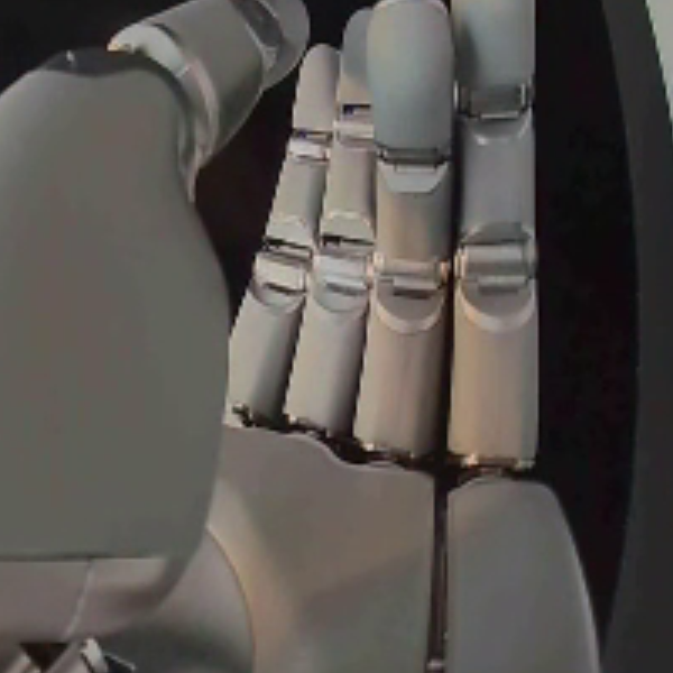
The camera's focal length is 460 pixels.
depth of the spot at pixel (560,15) (centimeters)	62.0
camera depth of the spot at pixel (583,190) (centimeters)	58.4
depth at the spot at pixel (570,89) (centimeters)	60.3
viewer distance to the spot at pixel (567,217) (centimeters)	58.7
the spot at pixel (560,75) depth from viewpoint (centimeters)	61.4
the spot at pixel (65,18) observed depth (centimeters)	68.5
